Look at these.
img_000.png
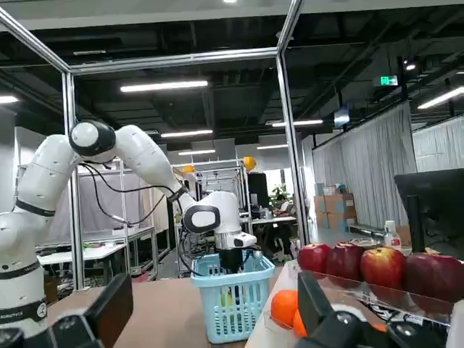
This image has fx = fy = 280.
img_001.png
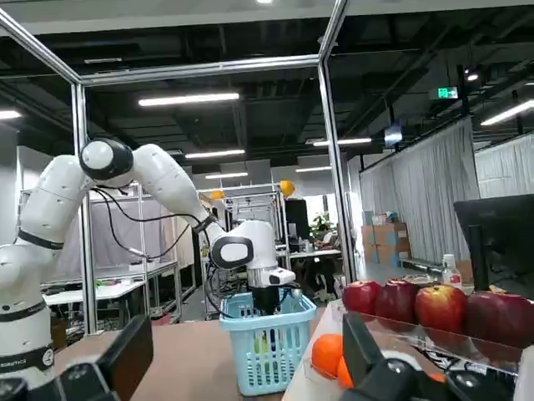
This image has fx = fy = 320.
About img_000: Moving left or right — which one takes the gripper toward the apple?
Right

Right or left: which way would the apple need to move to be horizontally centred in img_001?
Left

